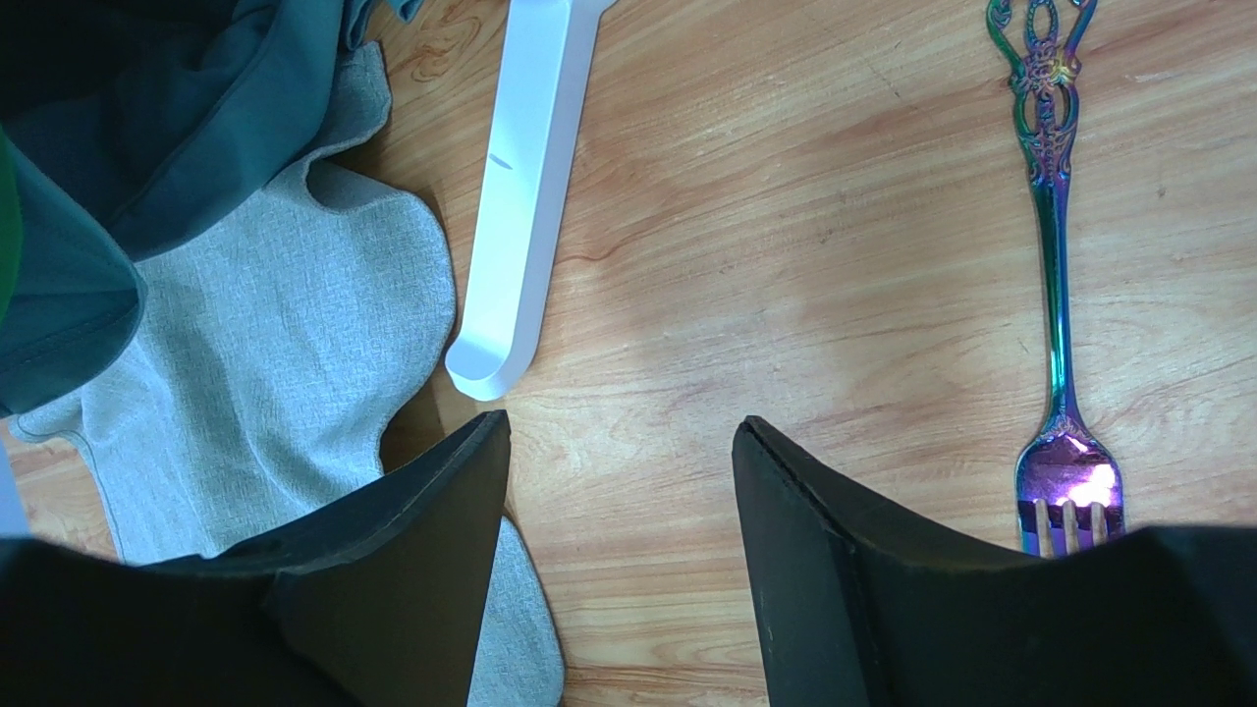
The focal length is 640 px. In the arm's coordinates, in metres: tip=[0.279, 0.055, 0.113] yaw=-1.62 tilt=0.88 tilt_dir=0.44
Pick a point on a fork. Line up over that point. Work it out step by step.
Fork: at (1051, 251)
Spot straight below the gripper: (754, 365)
Gap right in the picture ≈ 0.089 m
Gap up in the picture ≈ 0.040 m
Picture right, in the arm's axes = (cos(yaw), sin(yaw)) = (cos(-1.62), sin(-1.62)) = (-0.049, -0.999)
Picture up, in the arm's axes = (-sin(yaw), cos(yaw)) = (0.999, -0.049)
Move = gap right × picture right + gap up × picture up = 0.089 × (-0.049, -0.999) + 0.040 × (0.999, -0.049) = (0.036, -0.091) m
Target = tip + move = (0.279, 0.055) + (0.036, -0.091) = (0.315, -0.036) m
Length of the move = √(0.036² + (-0.091)²) = 0.098 m
Already lined up (within 0.02 m)? 0.098 ≥ 0.02, so no
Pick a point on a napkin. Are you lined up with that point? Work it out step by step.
Napkin: at (281, 384)
Spot straight below the gripper: (754, 365)
Gap right in the picture ≈ -0.298 m
Gap up in the picture ≈ -0.034 m
Picture right, in the arm's axes = (cos(yaw), sin(yaw)) = (cos(-1.62), sin(-1.62)) = (-0.049, -0.999)
Picture up, in the arm's axes = (-sin(yaw), cos(yaw)) = (0.999, -0.049)
Move = gap right × picture right + gap up × picture up = -0.298 × (-0.049, -0.999) + (-0.034) × (0.999, -0.049) = (-0.019, 0.299) m
Target = tip + move = (0.279, 0.055) + (-0.019, 0.299) = (0.260, 0.354) m
Length of the move = √((-0.019)² + 0.299²) = 0.300 m
Lined up (within 0.02 m)? 0.300 ≥ 0.02, so no
